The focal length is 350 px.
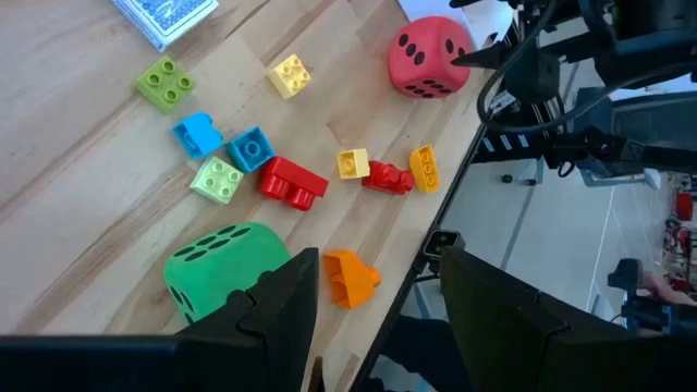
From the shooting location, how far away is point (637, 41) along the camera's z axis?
0.260 m

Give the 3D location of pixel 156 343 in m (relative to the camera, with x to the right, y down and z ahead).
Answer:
(-0.019, 0.014, 0.035)

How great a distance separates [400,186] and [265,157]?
0.596 ft

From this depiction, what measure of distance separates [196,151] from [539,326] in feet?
0.961

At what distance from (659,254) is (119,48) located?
7.146m

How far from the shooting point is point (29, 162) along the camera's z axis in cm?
24.1

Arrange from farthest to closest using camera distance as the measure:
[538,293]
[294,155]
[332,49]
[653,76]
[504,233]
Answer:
[504,233] > [332,49] > [294,155] > [653,76] > [538,293]

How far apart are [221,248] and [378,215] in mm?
240

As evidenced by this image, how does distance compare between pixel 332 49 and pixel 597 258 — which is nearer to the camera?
pixel 332 49

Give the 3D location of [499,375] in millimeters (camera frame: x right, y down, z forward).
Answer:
(31, 37, 74)

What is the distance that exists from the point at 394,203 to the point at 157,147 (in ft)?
0.965

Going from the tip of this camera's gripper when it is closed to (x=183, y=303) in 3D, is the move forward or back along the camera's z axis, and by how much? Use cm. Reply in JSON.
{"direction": "forward", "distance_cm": 15.8}

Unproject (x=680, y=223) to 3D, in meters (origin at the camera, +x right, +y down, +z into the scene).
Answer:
(5.320, 0.398, 5.650)

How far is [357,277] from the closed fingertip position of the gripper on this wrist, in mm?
292

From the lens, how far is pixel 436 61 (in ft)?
1.385

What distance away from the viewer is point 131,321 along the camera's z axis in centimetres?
27.8

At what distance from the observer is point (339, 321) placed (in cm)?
41.4

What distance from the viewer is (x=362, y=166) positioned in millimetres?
401

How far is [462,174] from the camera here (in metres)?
0.588

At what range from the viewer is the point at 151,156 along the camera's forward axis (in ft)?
0.951

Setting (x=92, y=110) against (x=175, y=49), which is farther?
(x=175, y=49)

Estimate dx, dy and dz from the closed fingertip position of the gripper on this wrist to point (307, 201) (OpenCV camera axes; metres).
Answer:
(-0.055, -0.016, 0.249)

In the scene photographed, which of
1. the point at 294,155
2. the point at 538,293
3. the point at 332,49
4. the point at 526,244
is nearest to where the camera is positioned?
the point at 538,293

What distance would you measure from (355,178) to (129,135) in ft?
0.791

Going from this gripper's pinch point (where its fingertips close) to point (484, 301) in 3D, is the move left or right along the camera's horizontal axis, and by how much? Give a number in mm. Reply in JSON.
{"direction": "right", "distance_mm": 20}

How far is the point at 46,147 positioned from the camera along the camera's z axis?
247 millimetres
